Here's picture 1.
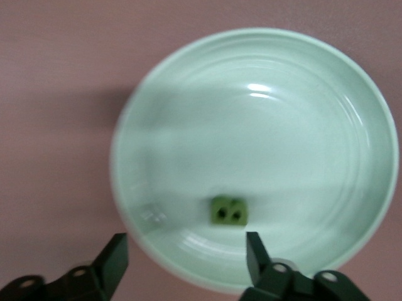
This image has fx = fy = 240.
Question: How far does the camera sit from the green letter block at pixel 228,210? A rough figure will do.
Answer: about 20 cm

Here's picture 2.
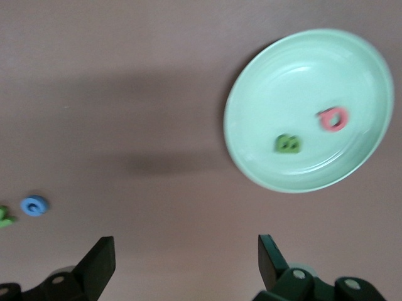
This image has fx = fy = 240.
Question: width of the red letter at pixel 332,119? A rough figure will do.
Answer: about 3 cm

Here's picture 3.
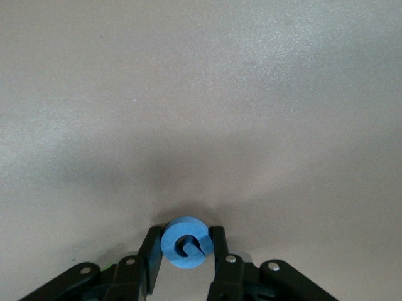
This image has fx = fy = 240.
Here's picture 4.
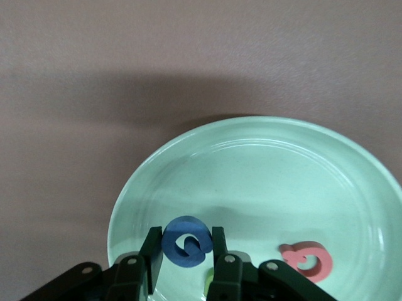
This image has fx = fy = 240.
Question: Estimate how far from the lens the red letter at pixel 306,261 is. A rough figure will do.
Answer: about 17 cm

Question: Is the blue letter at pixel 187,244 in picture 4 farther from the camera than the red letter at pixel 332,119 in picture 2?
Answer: no

